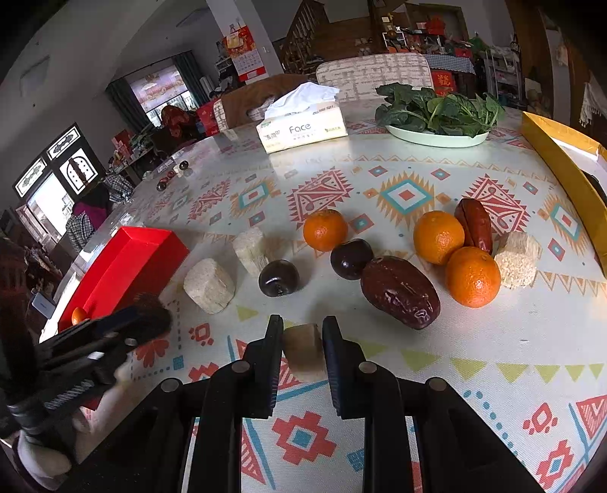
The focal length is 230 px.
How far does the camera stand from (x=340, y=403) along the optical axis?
6.8 centimetres

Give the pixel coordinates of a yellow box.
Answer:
(565,170)

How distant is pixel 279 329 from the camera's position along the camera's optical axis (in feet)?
0.35

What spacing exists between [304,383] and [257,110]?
0.97 metres

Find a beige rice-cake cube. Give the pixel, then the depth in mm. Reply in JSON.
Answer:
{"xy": [304, 351], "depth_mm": 110}

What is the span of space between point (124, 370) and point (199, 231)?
0.623 ft

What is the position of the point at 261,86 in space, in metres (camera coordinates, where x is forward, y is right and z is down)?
(0.719, -0.150, -0.691)

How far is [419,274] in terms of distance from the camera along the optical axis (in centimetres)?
11.4

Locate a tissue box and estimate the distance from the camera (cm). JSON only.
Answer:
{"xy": [301, 130], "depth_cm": 32.2}

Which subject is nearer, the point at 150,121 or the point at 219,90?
the point at 219,90

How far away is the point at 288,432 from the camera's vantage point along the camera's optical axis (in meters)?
0.10

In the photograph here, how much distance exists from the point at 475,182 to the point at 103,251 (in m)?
0.56

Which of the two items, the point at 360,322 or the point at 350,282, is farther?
the point at 350,282

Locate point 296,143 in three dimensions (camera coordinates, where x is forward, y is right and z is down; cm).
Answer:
(34.1, -0.6, -19.1)

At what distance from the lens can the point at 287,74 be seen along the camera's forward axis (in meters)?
0.67

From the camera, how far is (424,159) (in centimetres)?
22.5

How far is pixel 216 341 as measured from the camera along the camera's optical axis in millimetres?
160

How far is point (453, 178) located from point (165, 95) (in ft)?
22.40

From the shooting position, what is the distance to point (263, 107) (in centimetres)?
77.3

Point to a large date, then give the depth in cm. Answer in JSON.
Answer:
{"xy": [400, 291], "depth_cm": 11.3}

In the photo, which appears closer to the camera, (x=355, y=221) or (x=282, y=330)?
(x=282, y=330)
